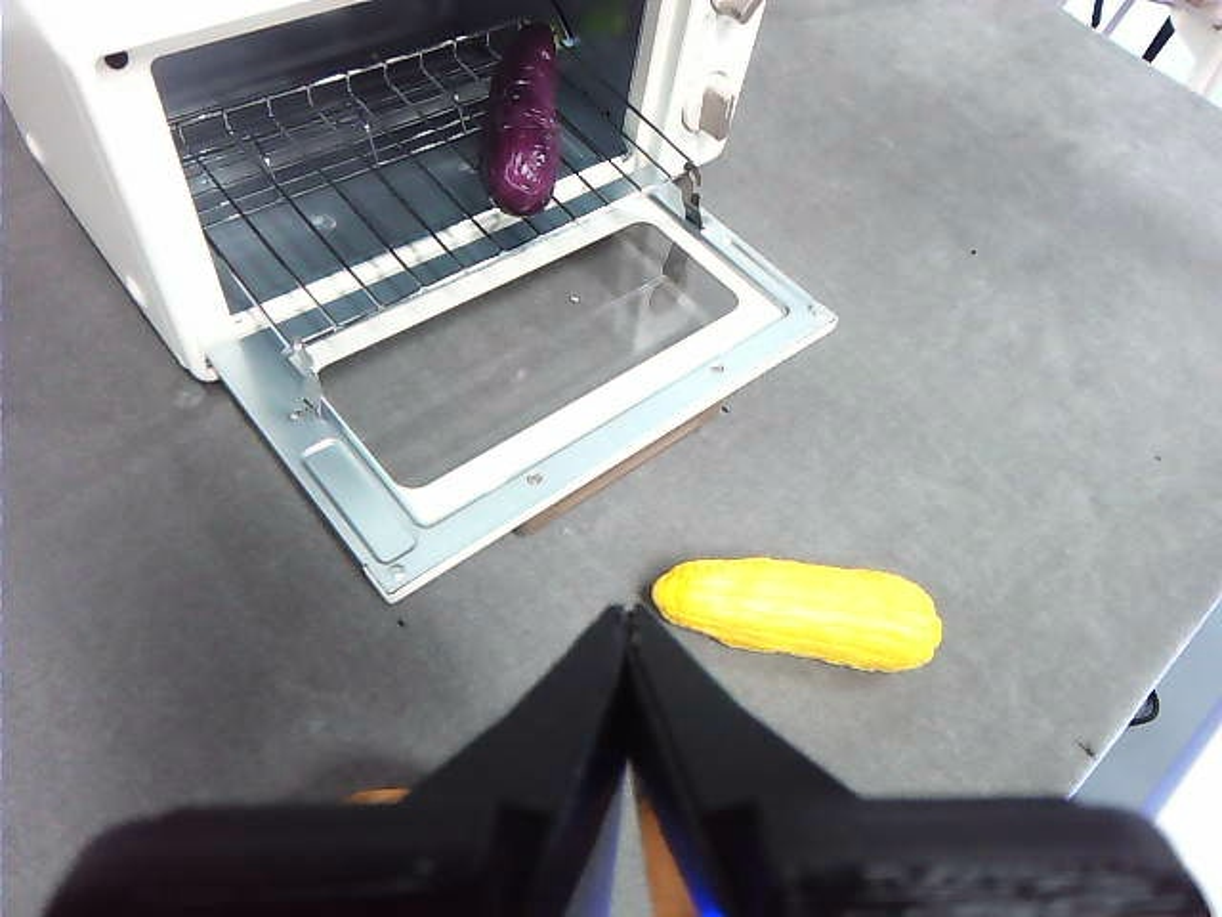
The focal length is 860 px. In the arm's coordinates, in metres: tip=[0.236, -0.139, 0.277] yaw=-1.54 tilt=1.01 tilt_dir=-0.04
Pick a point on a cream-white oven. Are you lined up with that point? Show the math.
Cream-white oven: pixel (77, 113)
Spot straight below the gripper: below the image
Error right in the image ~ -0.194 m
Error up in the image ~ 0.242 m
Image right, in the arm's axes = (cos(yaw), sin(yaw)) = (cos(-1.54), sin(-1.54)) = (0.031, -1.000)
Image up, in the arm's axes = (-sin(yaw), cos(yaw)) = (1.000, 0.031)
Move = error right * image right + error up * image up = -0.194 * (0.031, -1.000) + 0.242 * (1.000, 0.031) = (0.236, 0.202) m
Target = tip + move = (0.236, -0.139) + (0.236, 0.202) = (0.472, 0.063) m
Distance to move = sqrt(0.236**2 + 0.202**2) = 0.311 m
Lined up (within 0.02 m)? 0.311 >= 0.02, so no
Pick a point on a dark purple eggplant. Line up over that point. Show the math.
Dark purple eggplant: pixel (522, 127)
Spot straight below the gripper: below the image
Error right in the image ~ -0.040 m
Error up in the image ~ 0.381 m
Image right, in the arm's axes = (cos(yaw), sin(yaw)) = (cos(-1.54), sin(-1.54)) = (0.031, -1.000)
Image up, in the arm's axes = (-sin(yaw), cos(yaw)) = (1.000, 0.031)
Move = error right * image right + error up * image up = -0.040 * (0.031, -1.000) + 0.381 * (1.000, 0.031) = (0.380, 0.052) m
Target = tip + move = (0.236, -0.139) + (0.380, 0.052) = (0.616, -0.087) m
Distance to move = sqrt(0.380**2 + 0.052**2) = 0.384 m
Lined up before moving (within 0.02 m)? 0.384 >= 0.02, so no
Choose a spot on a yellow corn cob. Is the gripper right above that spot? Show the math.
Yellow corn cob: pixel (799, 610)
Spot straight below the gripper: below the image
Error right in the image ~ 0.104 m
Error up in the image ~ 0.131 m
Image right, in the arm's axes = (cos(yaw), sin(yaw)) = (cos(-1.54), sin(-1.54)) = (0.031, -1.000)
Image up, in the arm's axes = (-sin(yaw), cos(yaw)) = (1.000, 0.031)
Move = error right * image right + error up * image up = 0.104 * (0.031, -1.000) + 0.131 * (1.000, 0.031) = (0.134, -0.100) m
Target = tip + move = (0.236, -0.139) + (0.134, -0.100) = (0.370, -0.239) m
Distance to move = sqrt(0.134**2 + (-0.100)**2) = 0.167 m
Lined up (within 0.02 m)? 0.167 >= 0.02, so no
